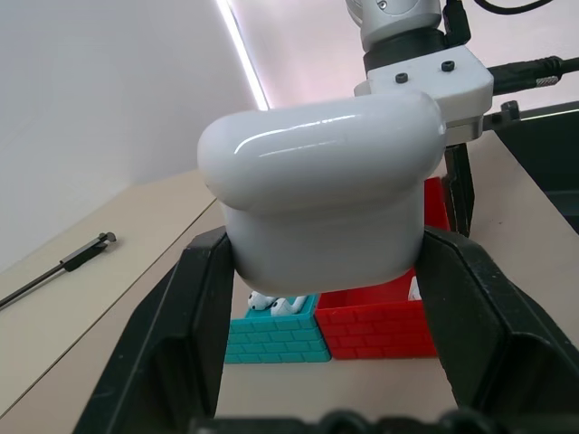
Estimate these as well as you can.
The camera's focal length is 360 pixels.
camera distance the point at (469, 133) minus the point at (328, 111)	8.5 cm.
camera distance the point at (460, 231) minus the point at (317, 287)	12.6 cm.
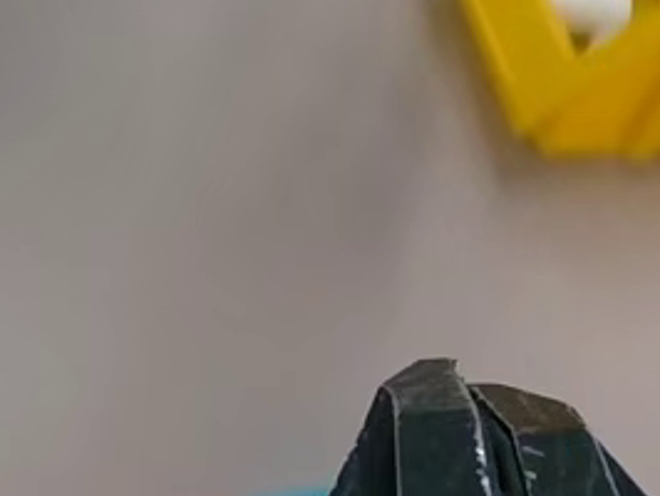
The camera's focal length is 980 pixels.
camera distance the point at (331, 184) minus the point at (485, 492)	23.4 cm.
